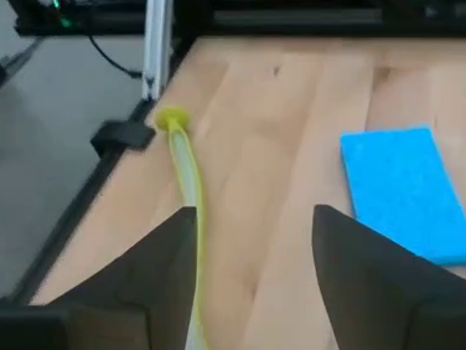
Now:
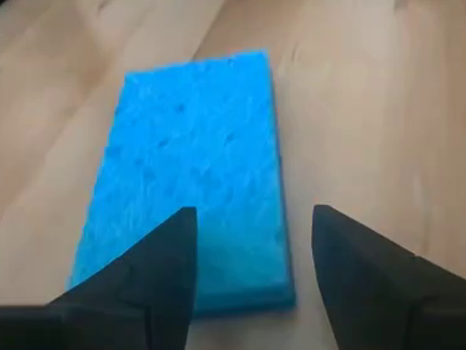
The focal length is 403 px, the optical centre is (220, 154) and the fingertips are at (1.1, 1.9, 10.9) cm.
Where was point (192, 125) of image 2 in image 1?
[401, 172]
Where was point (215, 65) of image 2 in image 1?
[399, 135]
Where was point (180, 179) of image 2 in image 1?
[406, 200]
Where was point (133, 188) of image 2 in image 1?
[381, 206]
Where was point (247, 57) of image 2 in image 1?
[419, 131]
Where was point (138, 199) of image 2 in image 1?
[386, 211]
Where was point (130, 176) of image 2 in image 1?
[376, 200]
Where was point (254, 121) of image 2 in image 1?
[437, 172]
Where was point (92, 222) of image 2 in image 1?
[359, 219]
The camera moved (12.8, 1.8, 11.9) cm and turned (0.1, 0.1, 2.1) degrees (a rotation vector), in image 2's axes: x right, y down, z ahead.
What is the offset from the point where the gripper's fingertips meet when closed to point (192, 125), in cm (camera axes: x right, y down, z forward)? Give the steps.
Same point in image 1: (401, 172)
Lens distortion: small
Without the rotation = (401, 172) rotated by (-0.1, -0.1, -2.1) degrees = (401, 166)
Shift in x = 401 - 192 = 209 px
Pixels from centre = 401 - 220 = 181 px
Depth = (focal length × move right - pixels from centre × move ahead) / shift = (403 × 12.8 - 181 × 11.9) / 209 = (5158.4 - 2153.9) / 209 = 3004.5 / 209 = 14.4 cm
Right of the camera = (x - centre x) × depth / focal length = (192 - 220) × 14.4 / 403 = -1.0 cm
Down from the camera = (y - centre y) × depth / focal length = (125 - 154) × 14.4 / 403 = -1.0 cm
From the fingertips = (right, down, depth) - fingertips = (-1.0, -1.0, 14.4) - (1.1, 1.9, 10.9) = (-2.1, -2.9, 3.5) cm
Is that point where the fingertips would close? no
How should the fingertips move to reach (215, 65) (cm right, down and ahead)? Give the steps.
Same point in image 1: (399, 135)
Lens distortion: small
Without the rotation = (399, 135) rotated by (-0.1, -0.1, -2.1) degrees = (397, 129)
Shift in x = 397 - 215 = 182 px
Pixels from centre = 397 - 220 = 177 px
Depth = (focal length × move right - pixels from centre × move ahead) / shift = (403 × 12.8 - 177 × 11.9) / 182 = (5158.4 - 2106.3) / 182 = 3052.1 / 182 = 16.8 cm
Right of the camera = (x - centre x) × depth / focal length = (215 - 220) × 16.8 / 403 = -0.2 cm
Down from the camera = (y - centre y) × depth / focal length = (65 - 154) × 16.8 / 403 = -3.7 cm
From the fingertips = (right, down, depth) - fingertips = (-0.2, -3.7, 16.8) - (1.1, 1.9, 10.9) = (-1.3, -5.6, 5.9) cm
Is that point where the fingertips would close? no
